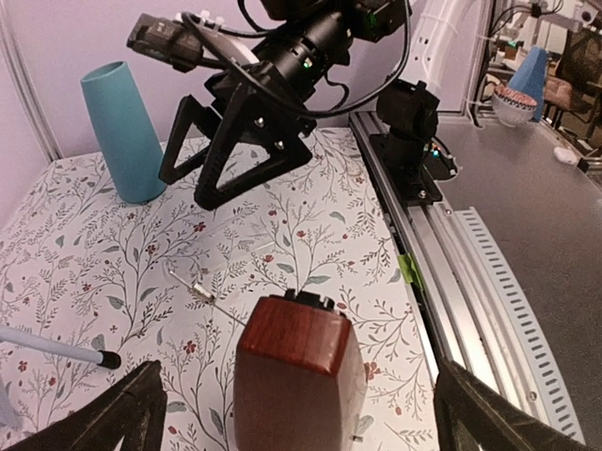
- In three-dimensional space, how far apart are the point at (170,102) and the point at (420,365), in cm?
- 64.6 centimetres
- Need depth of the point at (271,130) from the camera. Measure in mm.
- 196 millimetres
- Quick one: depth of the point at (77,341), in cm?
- 30.2 centimetres
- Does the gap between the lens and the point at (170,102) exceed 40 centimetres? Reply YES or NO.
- YES
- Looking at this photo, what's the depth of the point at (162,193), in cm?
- 48.8 centimetres
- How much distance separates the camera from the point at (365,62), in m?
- 0.590 metres
